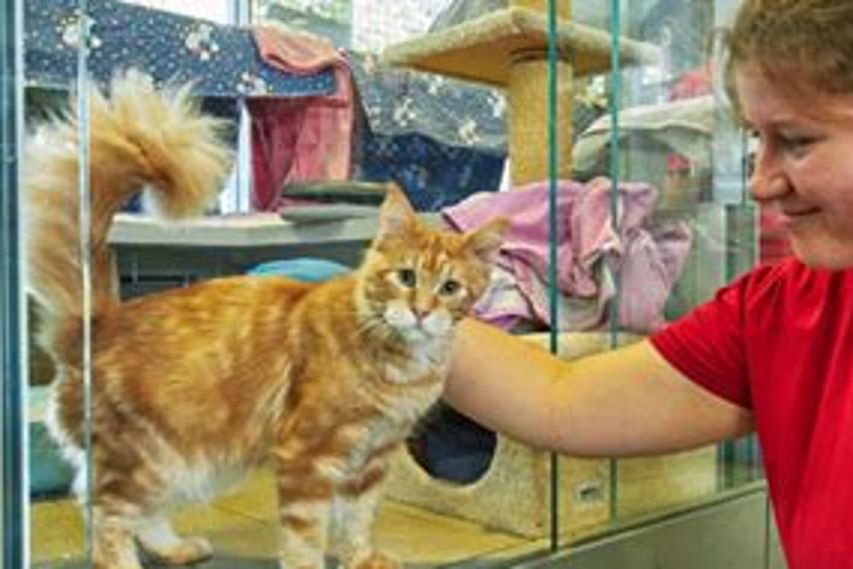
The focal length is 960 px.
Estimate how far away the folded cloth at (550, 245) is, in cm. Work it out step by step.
Endpoints: (444, 220), (684, 223)
Actual size: about 32.7 cm
Size in the image = sqrt((684 - 444)^2 + (223 - 220)^2) = 240 px
Distance from the camera = focal length * actual size / size in the image = 960 * 32.7 / 240 = 130.8 cm
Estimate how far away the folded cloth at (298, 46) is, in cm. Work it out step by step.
Endpoints: (254, 41), (347, 64)
Actual size: about 13.7 cm
Size in the image = sqrt((347 - 254)^2 + (64 - 41)^2) = 96 px
Distance from the camera = focal length * actual size / size in the image = 960 * 13.7 / 96 = 137.0 cm
